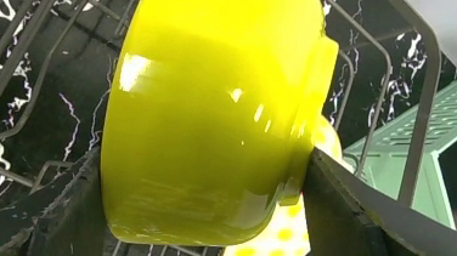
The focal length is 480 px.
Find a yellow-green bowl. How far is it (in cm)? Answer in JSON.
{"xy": [221, 84], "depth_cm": 11.8}
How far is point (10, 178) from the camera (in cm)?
26.8
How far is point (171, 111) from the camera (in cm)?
11.8
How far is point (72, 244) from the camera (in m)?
0.104
